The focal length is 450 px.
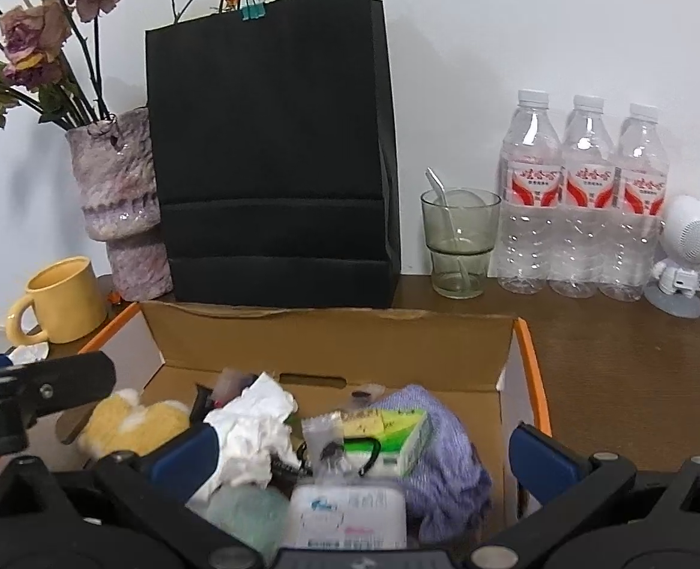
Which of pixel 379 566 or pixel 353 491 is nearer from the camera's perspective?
pixel 379 566

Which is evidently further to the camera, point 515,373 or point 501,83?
point 501,83

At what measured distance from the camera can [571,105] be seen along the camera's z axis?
42.4cm

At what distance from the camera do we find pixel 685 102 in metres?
0.377

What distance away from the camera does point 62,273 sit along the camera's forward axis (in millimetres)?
507

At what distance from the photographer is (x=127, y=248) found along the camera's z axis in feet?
1.677

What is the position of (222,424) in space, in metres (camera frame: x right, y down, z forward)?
(-0.068, 0.072, 0.220)

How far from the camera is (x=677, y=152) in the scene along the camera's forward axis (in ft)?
1.333

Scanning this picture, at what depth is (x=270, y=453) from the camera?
23.0 cm

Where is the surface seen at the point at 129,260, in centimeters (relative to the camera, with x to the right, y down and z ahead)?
(-27.9, -3.4, 51.7)

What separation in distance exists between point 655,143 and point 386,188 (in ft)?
0.976

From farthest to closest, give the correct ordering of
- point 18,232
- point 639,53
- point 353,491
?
point 18,232
point 639,53
point 353,491

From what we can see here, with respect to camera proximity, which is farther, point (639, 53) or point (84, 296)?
point (84, 296)

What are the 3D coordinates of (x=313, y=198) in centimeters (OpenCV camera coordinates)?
(-3.6, -8.2, 42.4)

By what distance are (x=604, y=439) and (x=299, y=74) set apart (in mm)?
398

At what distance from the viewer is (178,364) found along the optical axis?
399 mm

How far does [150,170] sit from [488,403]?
44.4 centimetres

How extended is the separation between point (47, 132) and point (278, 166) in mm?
492

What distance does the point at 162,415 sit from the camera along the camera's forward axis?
256 millimetres

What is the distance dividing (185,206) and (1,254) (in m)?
0.634

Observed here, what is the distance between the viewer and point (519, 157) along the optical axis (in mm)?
421

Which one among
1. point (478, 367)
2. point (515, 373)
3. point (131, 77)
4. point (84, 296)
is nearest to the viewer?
point (515, 373)

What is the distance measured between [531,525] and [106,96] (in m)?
0.697
